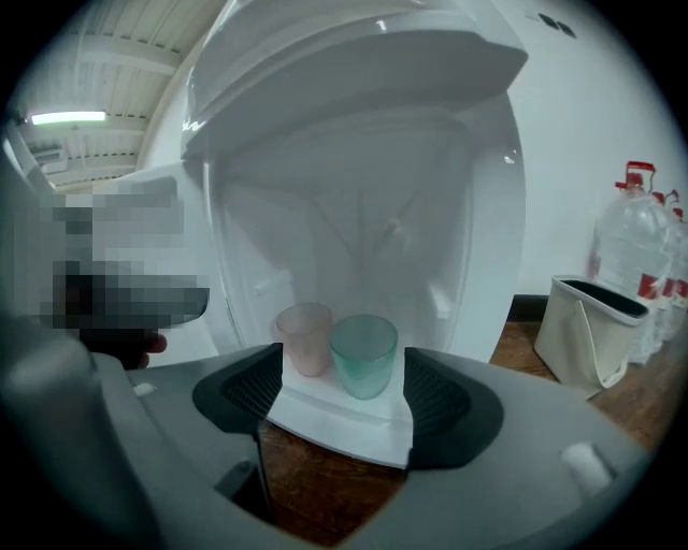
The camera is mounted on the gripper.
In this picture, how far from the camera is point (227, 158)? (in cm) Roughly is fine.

Around 14 cm.

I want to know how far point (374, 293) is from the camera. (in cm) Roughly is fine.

Close to 29 cm.

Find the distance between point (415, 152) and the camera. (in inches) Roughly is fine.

Maybe 8 in.

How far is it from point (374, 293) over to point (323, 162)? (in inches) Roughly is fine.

10 in

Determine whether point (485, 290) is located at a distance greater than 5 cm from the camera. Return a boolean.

True

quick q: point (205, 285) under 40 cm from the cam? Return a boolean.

True

